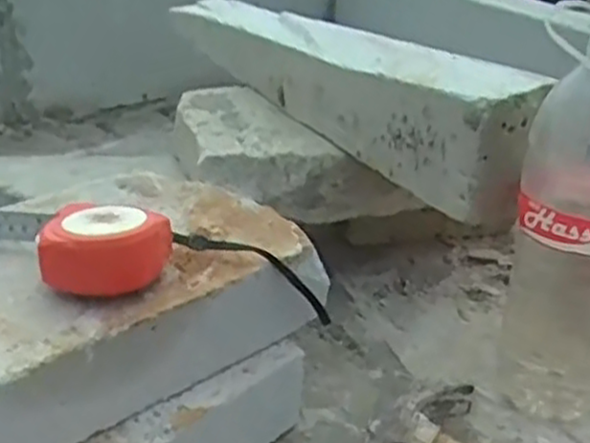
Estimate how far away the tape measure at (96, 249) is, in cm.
50.7
